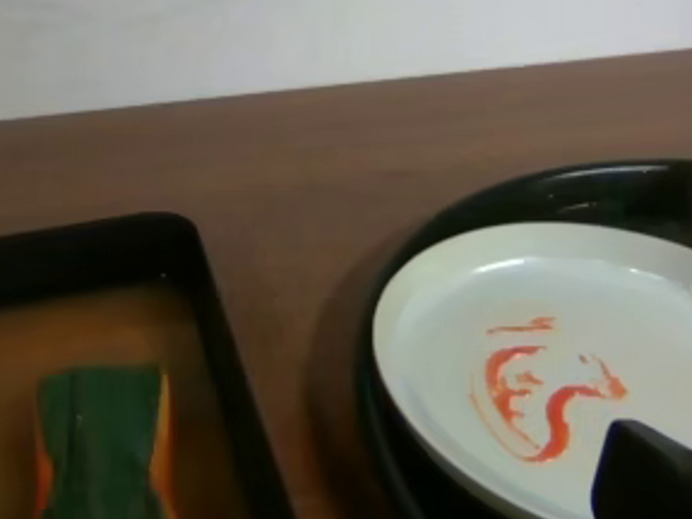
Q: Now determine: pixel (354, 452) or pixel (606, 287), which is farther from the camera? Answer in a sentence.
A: Of pixel (354, 452) and pixel (606, 287), the more distant from the viewpoint is pixel (606, 287).
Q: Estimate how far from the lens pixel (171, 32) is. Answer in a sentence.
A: Pixel (171, 32) lies at roughly 582 mm from the camera.
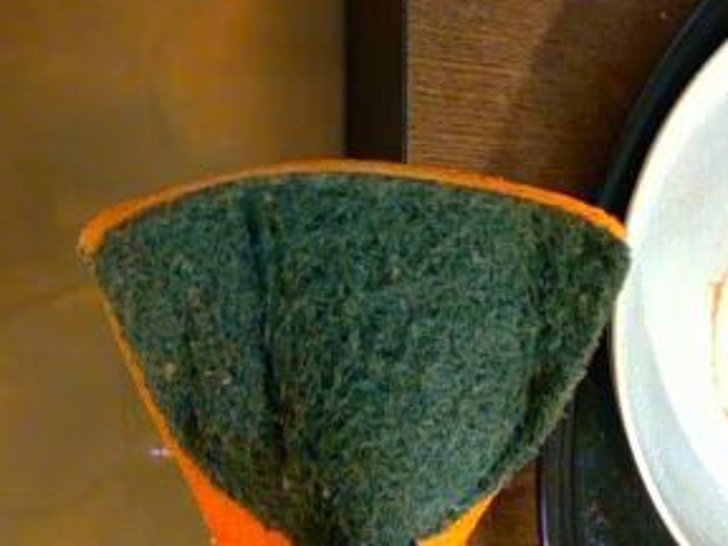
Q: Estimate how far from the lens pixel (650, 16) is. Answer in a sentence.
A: Pixel (650, 16) lies at roughly 228 mm from the camera.
